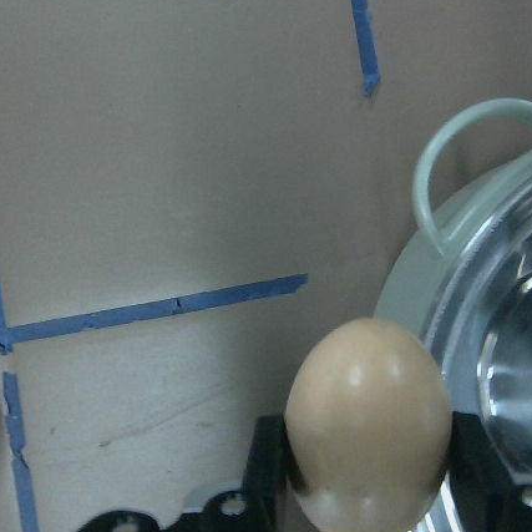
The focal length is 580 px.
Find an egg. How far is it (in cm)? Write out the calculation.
Pixel: (369, 404)
Opposite edges: (287, 430), (450, 430)
Size in the image = 450 - 287 = 163 px
True size ≈ 4.1 cm
Depth = focal length × true size / size in the image = 580 × 4.1 / 163 = 14.6 cm
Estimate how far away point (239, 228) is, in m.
0.345
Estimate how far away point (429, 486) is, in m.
0.142
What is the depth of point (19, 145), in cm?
34.5
